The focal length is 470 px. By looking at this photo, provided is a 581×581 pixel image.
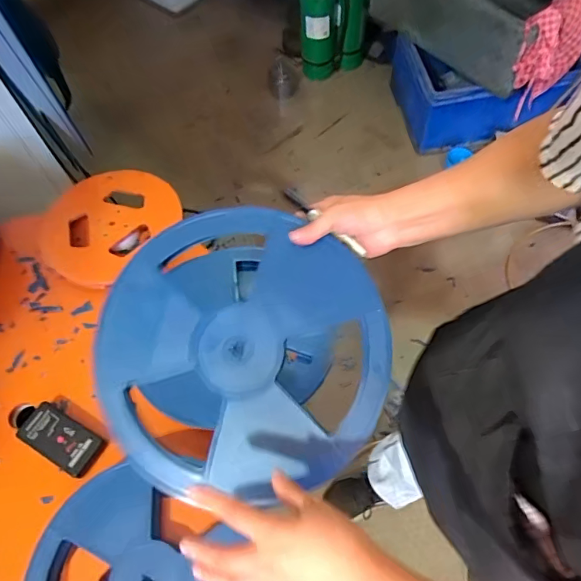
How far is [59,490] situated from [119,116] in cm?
126.9

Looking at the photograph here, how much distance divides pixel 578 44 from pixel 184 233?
4.104 feet

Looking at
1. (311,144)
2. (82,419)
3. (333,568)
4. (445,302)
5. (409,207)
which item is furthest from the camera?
(311,144)

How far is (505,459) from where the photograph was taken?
0.36 metres

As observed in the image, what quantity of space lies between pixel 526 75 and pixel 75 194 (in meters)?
1.16

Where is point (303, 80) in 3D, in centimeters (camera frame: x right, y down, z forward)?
(4.9, -77.0, 173.5)

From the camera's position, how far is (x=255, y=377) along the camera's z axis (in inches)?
19.72

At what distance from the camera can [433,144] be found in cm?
156.2

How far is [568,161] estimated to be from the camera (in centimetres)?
34.8

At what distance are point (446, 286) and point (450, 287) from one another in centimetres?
1.1

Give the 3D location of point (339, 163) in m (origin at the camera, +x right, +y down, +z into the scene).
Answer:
(0.166, -0.428, 1.586)

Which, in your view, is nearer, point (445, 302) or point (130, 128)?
point (445, 302)

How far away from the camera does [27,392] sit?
809 mm

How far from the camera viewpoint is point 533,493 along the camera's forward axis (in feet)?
1.22

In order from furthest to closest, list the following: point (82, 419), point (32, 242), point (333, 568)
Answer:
point (32, 242) > point (82, 419) > point (333, 568)

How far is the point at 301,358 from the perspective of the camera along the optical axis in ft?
2.46

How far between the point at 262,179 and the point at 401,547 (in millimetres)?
1127

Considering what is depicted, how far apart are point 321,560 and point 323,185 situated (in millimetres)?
1351

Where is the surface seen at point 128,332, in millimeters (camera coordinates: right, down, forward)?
(-179, 47, 521)

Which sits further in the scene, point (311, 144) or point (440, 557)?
point (311, 144)

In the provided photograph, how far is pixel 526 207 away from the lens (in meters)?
0.42

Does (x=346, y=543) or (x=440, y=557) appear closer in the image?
(x=346, y=543)

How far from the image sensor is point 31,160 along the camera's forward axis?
116.2 cm
